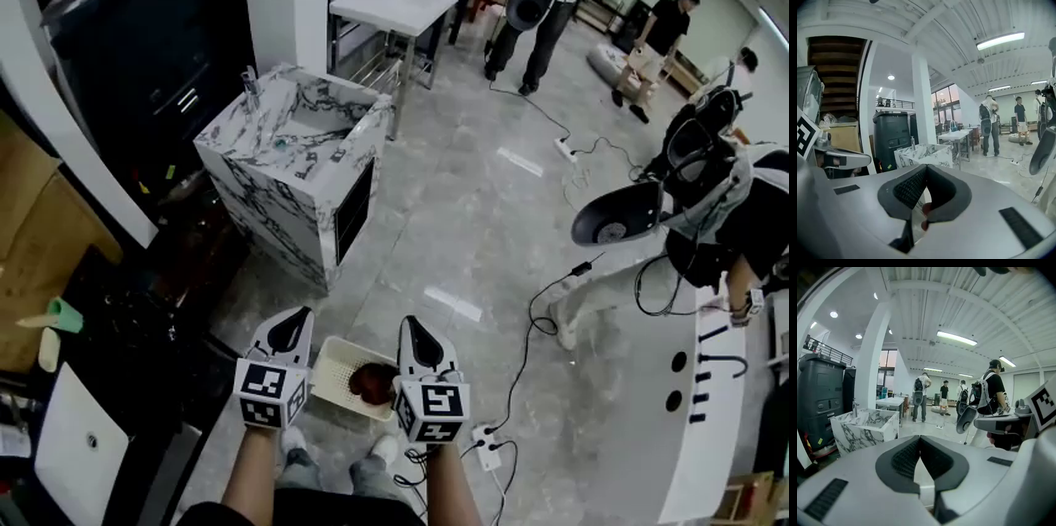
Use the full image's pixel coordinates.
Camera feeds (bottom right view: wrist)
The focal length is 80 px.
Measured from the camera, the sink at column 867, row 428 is 1.2 ft away.
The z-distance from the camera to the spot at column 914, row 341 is 7.9 ft.
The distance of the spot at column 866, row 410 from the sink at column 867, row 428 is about 1.6 ft.
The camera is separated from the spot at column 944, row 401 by 12.6 ft.
